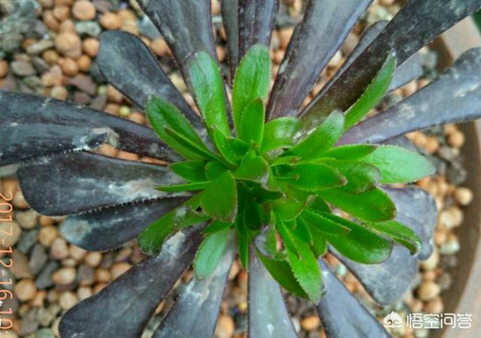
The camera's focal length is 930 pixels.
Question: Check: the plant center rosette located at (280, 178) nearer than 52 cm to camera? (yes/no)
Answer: Yes.

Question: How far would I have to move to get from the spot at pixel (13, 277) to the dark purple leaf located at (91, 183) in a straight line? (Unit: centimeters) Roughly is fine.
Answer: I get 9 cm.

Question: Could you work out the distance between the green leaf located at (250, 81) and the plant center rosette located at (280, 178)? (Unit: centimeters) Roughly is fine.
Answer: Somewhere around 3 cm.

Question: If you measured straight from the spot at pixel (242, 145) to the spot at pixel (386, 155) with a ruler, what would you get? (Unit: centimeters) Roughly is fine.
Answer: About 5 cm.

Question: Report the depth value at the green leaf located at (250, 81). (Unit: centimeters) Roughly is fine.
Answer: That's 27 cm.

